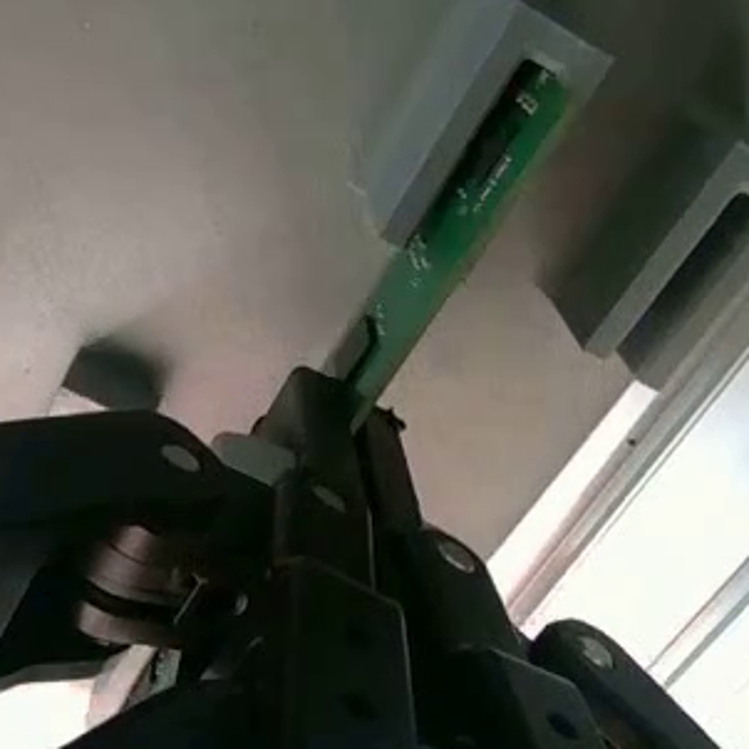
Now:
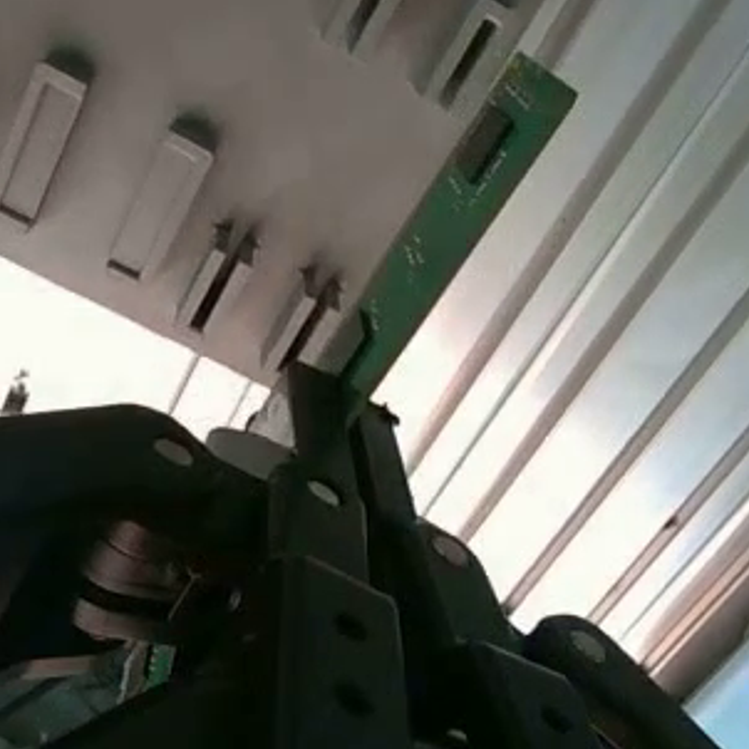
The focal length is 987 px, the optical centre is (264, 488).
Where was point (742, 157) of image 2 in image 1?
out of view
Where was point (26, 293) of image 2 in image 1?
out of view
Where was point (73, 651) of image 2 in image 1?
on the gripper
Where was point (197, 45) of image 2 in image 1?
[116, 220]
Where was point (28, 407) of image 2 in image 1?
out of view
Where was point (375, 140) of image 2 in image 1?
[470, 390]
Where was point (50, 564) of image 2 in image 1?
on the gripper
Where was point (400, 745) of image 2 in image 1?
on the gripper
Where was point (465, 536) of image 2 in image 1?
out of view
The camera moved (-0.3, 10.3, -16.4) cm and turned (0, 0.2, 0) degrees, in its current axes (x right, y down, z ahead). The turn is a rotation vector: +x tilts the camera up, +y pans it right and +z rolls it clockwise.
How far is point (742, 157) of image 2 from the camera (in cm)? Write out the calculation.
Match in image 1: out of view, so can't triangulate
Depth ≈ 34.6 cm
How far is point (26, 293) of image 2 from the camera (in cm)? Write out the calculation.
Match in image 1: out of view, so can't triangulate
Depth ≈ 38.2 cm
